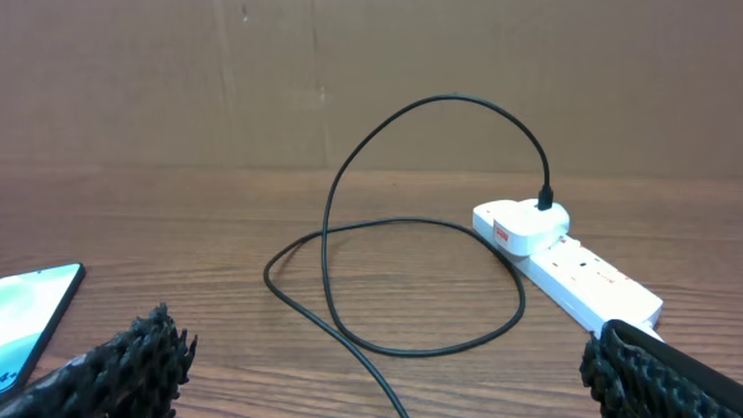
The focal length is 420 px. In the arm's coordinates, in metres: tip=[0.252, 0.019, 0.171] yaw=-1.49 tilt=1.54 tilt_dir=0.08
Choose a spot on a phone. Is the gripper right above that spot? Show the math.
Phone: at (32, 295)
Going straight down, the gripper lands: below the picture
Offset right in the picture ≈ -0.342 m
Offset up in the picture ≈ 0.222 m
Picture right, in the arm's axes = (cos(yaw), sin(yaw)) = (cos(-1.49), sin(-1.49)) = (0.081, -0.997)
Picture up, in the arm's axes = (-sin(yaw), cos(yaw)) = (0.997, 0.081)
Move = offset right * picture right + offset up * picture up = -0.342 * (0.081, -0.997) + 0.222 * (0.997, 0.081) = (0.194, 0.359) m
Goal = tip + move = (0.252, 0.019) + (0.194, 0.359) = (0.446, 0.378) m
Length of the move = sqrt(0.194^2 + 0.359^2) = 0.408 m
Lined up (within 0.02 m)? 0.408 >= 0.02, so no
